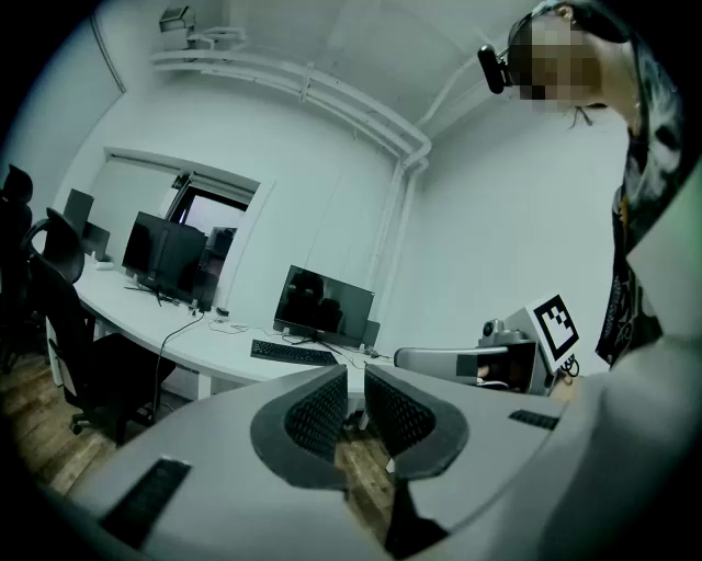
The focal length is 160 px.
**How far is the monitor at column 326, row 306 from where the picture was taken (meters)? Reply in plain English.**
About 1.082 meters from the camera.

**is the surface at column 230, row 309 behind the keyboard at column 293, row 354 depth-wise**
yes

**Where along the depth axis is the surface at column 429, row 361, counting from the camera (meters)? Reply in plain English.**
I'd say 0.129 meters.

**Is the surface at column 488, row 173 more in the foreground than the surface at column 286, row 391?**
no

